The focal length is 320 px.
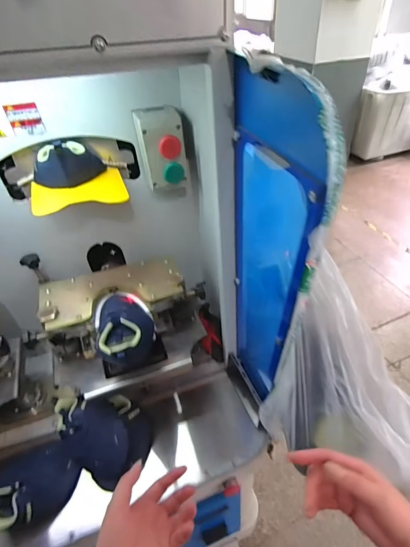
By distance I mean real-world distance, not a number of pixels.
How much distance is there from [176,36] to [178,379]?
1.996 ft

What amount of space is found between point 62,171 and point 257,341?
50.0 centimetres

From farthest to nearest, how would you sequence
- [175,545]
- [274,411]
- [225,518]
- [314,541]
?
[314,541] > [225,518] > [274,411] > [175,545]

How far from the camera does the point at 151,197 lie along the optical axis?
74.9 centimetres

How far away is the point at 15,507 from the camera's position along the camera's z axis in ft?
1.771

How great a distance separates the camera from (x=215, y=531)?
76.3 cm

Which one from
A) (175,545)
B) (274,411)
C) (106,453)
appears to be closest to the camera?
(175,545)

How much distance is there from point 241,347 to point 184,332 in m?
0.134

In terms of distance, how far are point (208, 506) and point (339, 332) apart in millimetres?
504

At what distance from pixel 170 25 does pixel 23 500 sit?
730mm

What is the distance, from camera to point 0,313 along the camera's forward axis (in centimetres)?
70.8

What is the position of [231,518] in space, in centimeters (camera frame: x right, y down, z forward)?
(6.6, 62.8, 75.1)

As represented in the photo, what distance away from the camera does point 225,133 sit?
45.5 centimetres

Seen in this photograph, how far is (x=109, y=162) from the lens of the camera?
690mm

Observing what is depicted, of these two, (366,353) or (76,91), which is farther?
(76,91)

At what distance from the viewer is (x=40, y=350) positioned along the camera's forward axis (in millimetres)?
883

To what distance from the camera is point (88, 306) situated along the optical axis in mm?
658

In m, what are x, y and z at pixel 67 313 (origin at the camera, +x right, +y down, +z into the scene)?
(-0.259, 0.081, 0.642)

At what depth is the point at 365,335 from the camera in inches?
16.32

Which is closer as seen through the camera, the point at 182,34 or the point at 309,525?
the point at 182,34

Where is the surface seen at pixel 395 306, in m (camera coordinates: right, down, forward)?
(1.255, 0.220, 2.017)

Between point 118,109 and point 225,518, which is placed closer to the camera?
point 118,109

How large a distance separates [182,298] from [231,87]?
1.241 feet
